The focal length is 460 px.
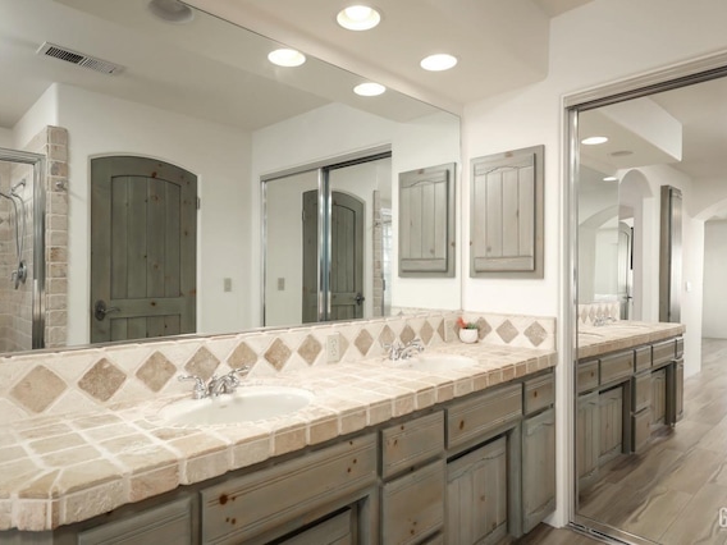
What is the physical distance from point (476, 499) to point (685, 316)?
4.23 feet

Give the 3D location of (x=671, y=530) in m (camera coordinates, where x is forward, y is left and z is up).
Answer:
(2.13, -1.41, -1.18)

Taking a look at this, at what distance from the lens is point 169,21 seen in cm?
161

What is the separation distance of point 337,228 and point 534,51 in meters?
1.32

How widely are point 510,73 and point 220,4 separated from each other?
144cm

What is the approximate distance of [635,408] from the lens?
7.79 ft

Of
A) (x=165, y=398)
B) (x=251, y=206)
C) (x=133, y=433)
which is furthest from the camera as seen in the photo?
(x=251, y=206)

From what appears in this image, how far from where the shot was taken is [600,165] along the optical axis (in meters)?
2.42

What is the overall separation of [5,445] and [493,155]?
2504 millimetres

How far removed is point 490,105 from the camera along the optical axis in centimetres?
270

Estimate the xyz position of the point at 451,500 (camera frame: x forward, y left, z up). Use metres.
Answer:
(1.83, -0.34, -0.90)

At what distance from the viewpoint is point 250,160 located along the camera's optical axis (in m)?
1.89

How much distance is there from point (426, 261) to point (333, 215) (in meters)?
0.76

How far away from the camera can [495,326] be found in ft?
8.81

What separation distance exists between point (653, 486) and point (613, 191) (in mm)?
1465

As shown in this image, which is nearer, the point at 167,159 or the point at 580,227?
the point at 167,159

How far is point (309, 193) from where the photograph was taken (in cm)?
214

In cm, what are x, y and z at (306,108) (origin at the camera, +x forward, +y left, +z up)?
(207, 25, 73)

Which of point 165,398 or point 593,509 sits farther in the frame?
point 593,509

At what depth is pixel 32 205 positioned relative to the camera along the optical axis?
4.34ft

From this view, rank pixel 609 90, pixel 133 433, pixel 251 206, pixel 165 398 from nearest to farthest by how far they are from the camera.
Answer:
pixel 133 433
pixel 165 398
pixel 251 206
pixel 609 90

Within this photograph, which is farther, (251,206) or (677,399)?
(677,399)

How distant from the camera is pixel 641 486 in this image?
7.50 feet
